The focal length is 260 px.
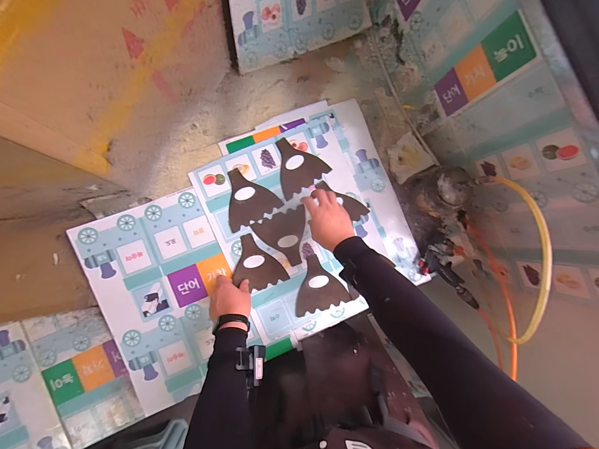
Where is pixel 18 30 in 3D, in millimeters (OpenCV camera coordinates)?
(-283, -196, 259)

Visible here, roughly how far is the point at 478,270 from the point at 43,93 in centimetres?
93.4

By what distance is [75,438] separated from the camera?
1.894 feet

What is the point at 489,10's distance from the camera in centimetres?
44.9

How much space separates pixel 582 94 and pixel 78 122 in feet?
2.41

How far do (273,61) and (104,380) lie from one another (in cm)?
86.6

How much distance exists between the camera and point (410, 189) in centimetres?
66.4

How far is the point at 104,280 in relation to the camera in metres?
0.59

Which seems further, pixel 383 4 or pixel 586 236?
pixel 383 4

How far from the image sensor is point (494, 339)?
2.240 ft

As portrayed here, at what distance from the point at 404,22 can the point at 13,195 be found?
90.2cm

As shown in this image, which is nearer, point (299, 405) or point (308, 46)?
point (299, 405)

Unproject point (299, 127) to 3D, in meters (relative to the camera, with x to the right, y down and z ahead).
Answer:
(0.000, -0.245, 0.650)

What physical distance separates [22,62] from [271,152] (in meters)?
0.43

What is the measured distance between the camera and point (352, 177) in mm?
666

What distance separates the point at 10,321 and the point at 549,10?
117.1 cm

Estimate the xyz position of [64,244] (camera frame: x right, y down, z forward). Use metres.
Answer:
(-0.540, 0.045, 0.592)

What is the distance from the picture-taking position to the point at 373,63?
69.2 cm

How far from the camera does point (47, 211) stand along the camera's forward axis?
58.3cm

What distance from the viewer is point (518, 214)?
1.794 feet

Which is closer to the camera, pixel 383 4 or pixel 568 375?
pixel 568 375
